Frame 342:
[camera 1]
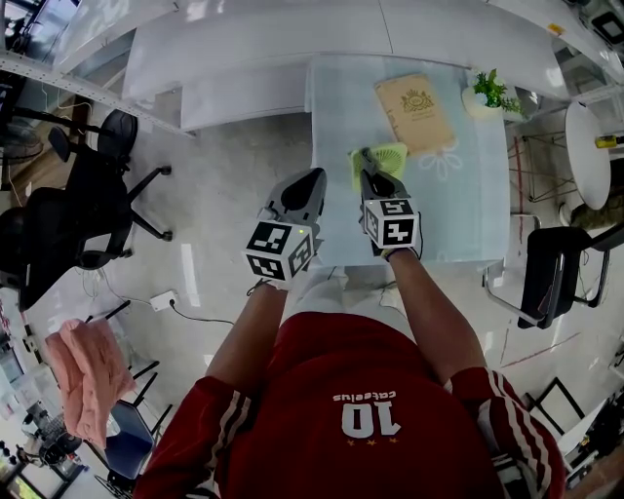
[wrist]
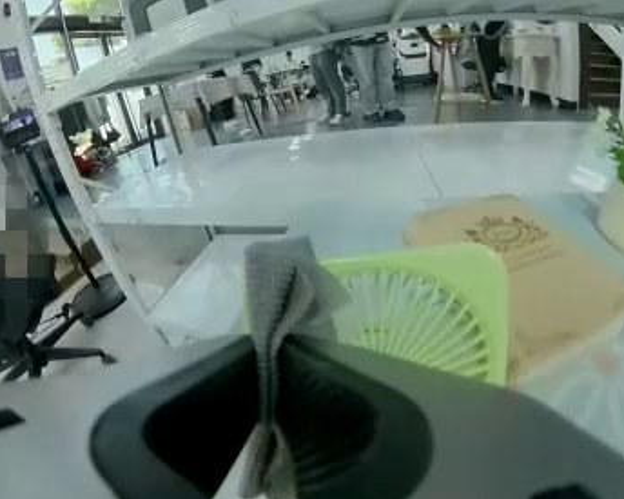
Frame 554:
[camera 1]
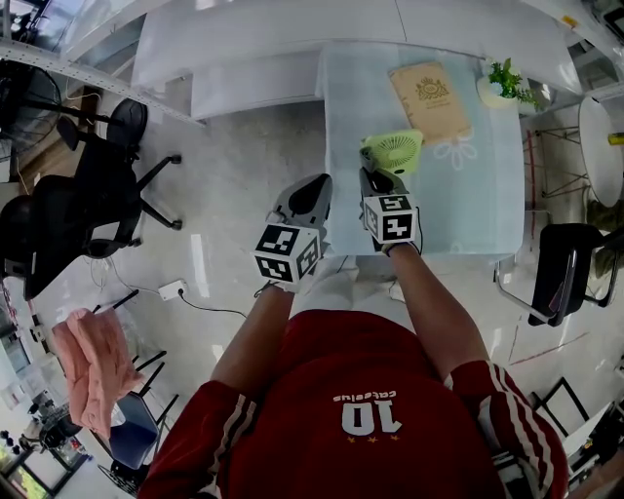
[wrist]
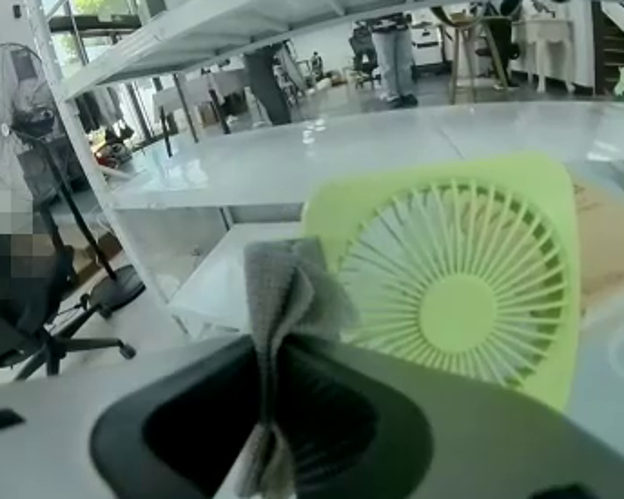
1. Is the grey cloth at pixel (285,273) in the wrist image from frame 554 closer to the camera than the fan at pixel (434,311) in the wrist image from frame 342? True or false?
true
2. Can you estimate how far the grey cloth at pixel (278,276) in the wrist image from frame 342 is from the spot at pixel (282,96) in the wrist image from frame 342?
around 4684 millimetres
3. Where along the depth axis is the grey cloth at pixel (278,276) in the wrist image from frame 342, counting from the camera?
around 104 millimetres
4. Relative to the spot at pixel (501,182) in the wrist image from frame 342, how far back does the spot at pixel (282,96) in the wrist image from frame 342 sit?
around 3555 millimetres
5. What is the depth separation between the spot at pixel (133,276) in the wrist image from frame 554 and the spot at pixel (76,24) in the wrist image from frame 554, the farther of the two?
around 997 millimetres
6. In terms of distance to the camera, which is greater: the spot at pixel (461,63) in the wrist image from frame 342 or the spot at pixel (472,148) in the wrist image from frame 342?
the spot at pixel (461,63) in the wrist image from frame 342
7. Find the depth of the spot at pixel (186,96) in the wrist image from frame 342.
around 1790 millimetres
